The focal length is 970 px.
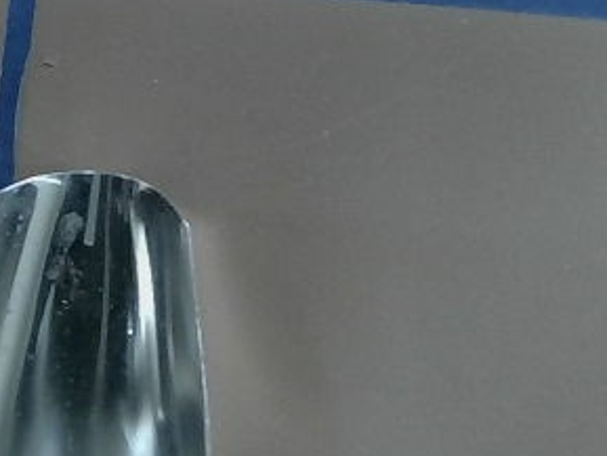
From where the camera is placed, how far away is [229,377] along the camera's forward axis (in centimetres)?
34.1

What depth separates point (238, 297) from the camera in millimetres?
340

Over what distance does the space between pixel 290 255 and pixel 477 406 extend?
0.262 feet

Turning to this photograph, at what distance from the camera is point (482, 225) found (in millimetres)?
341

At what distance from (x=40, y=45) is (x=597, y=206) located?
19.9 centimetres

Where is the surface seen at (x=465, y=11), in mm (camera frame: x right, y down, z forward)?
(55, -74, 336)

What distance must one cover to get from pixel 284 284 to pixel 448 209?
0.201 ft

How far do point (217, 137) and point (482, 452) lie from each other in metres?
0.138

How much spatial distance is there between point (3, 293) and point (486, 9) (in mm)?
190

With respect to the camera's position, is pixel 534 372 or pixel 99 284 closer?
pixel 99 284

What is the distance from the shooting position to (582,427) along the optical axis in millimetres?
346

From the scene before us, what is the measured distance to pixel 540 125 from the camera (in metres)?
0.340

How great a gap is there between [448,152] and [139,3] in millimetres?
119

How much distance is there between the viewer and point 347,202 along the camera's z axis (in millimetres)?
339

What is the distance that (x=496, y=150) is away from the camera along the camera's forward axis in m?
0.340

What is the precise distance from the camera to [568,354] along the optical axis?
0.345m

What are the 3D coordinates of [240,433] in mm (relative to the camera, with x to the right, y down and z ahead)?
(-22, 70, 343)

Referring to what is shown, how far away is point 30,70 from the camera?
0.333 metres

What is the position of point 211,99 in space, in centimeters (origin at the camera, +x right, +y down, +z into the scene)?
(-3.2, -4.5, 33.5)
